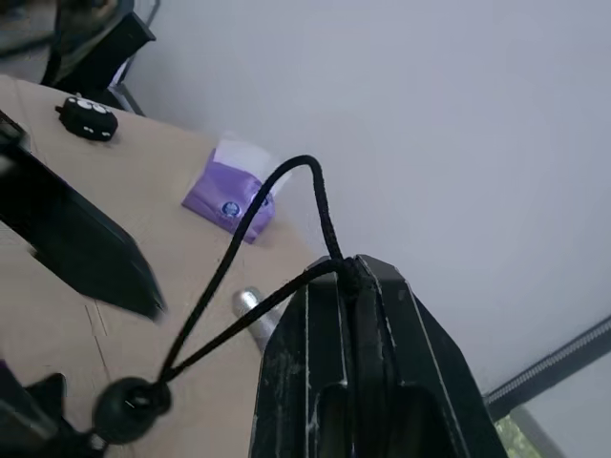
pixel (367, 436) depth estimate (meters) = 0.062
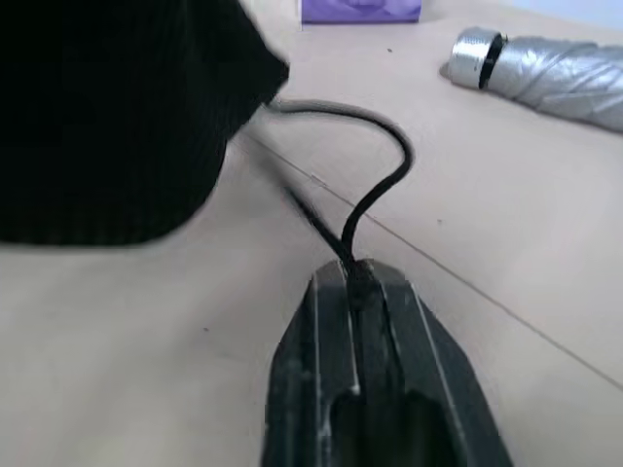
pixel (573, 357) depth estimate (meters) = 0.119
